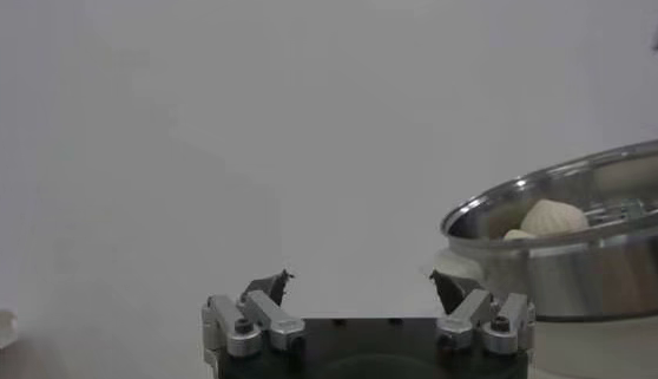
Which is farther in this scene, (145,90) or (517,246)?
(145,90)

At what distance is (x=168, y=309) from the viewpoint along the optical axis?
0.64m

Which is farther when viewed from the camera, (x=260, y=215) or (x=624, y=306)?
(x=260, y=215)

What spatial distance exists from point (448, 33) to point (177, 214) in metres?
0.55

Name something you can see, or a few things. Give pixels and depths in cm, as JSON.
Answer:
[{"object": "baozi", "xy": [553, 216], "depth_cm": 42.6}]

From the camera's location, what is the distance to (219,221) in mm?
641

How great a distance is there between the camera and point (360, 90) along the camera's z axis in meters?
0.66

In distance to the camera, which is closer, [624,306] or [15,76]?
[624,306]

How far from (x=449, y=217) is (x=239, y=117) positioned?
1.219 ft

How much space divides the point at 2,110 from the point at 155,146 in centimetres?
22.2

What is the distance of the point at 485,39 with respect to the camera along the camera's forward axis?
0.68 m

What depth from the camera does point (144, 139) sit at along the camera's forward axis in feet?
2.03

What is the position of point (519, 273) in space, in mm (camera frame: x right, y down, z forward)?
(156, 68, 312)

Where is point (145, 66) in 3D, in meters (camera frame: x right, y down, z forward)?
(-0.286, -0.191, 0.612)

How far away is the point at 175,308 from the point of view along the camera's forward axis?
643 mm

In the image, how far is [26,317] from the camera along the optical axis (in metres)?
0.62

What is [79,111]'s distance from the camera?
1.983 ft

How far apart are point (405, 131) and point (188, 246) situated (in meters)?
0.41
